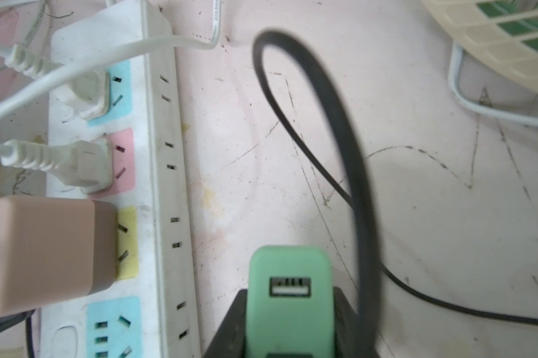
Prompt: How does the arm need to move the fingertips, in the gripper frame, to reach the green adapter?
Response: Right: 0.1 cm, up: 1.9 cm and back: 1.3 cm

Prompt: How far forward until the jaws are level with the power strip?
Response: 1.3 cm

Prompt: Which way is the power strip from the fingertips, left or right, and how far?
A) right: 7.3 cm
B) left: 7.3 cm
Response: B) left: 7.3 cm

Prompt: From what the wrist cam shows, up or down to be dead-on the power strip?
A) up
B) down
Response: B) down

